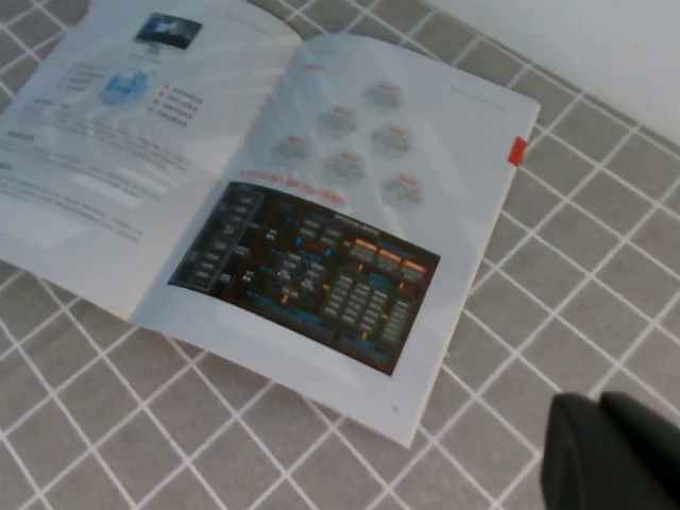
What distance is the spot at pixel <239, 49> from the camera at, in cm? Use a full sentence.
The depth of the spot at pixel <239, 49> is 56.5 centimetres.

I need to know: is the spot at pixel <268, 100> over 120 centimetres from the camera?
No.

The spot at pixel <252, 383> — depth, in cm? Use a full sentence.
In camera coordinates, the spot at pixel <252, 383> has a depth of 41.7 centimetres.

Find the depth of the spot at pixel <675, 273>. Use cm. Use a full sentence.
The camera is separated from the spot at pixel <675, 273> by 43.5 centimetres.

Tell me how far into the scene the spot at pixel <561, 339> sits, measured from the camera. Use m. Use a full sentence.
Relative to the camera, the spot at pixel <561, 339> sits at a depth of 0.417 metres.

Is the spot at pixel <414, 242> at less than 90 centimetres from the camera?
Yes.

